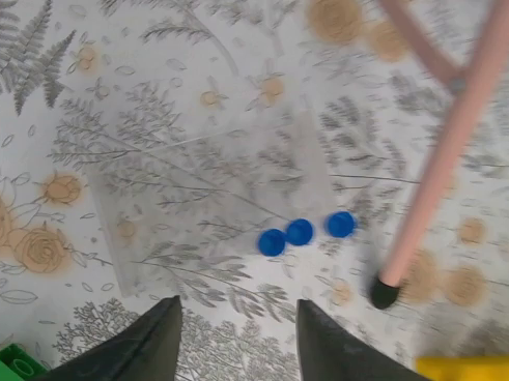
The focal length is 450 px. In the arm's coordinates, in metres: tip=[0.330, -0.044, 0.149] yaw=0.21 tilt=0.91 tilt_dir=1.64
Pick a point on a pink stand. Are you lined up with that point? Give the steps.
Pink stand: at (472, 82)
Going straight down, the gripper lands at: (202, 288)
Error right in the image ≈ 0.092 m
Error up in the image ≈ 0.087 m
Image right, in the arm's axes = (cos(yaw), sin(yaw)) = (cos(0.21), sin(0.21)) = (0.978, 0.208)
Image up, in the arm's axes = (-sin(yaw), cos(yaw)) = (-0.208, 0.978)
Move = error right · image right + error up · image up = 0.092 · (0.978, 0.208) + 0.087 · (-0.208, 0.978) = (0.072, 0.104) m
New position = tip + move = (0.330, -0.044) + (0.072, 0.104) = (0.402, 0.060) m
Distance to move = √(0.072² + 0.104²) = 0.126 m
Lined up (within 0.02 m)? 0.126 ≥ 0.02, so no
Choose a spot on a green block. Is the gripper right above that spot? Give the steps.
Green block: at (10, 367)
Going straight down, the gripper lands at: (202, 288)
Error right in the image ≈ -0.107 m
Error up in the image ≈ -0.043 m
Image right, in the arm's axes = (cos(yaw), sin(yaw)) = (cos(0.21), sin(0.21)) = (0.978, 0.208)
Image up, in the arm's axes = (-sin(yaw), cos(yaw)) = (-0.208, 0.978)
Move = error right · image right + error up · image up = -0.107 · (0.978, 0.208) + (-0.043) · (-0.208, 0.978) = (-0.096, -0.064) m
New position = tip + move = (0.330, -0.044) + (-0.096, -0.064) = (0.234, -0.108) m
Distance to move = √((-0.096)² + (-0.064)²) = 0.115 m
Lined up (within 0.02 m)? 0.115 ≥ 0.02, so no
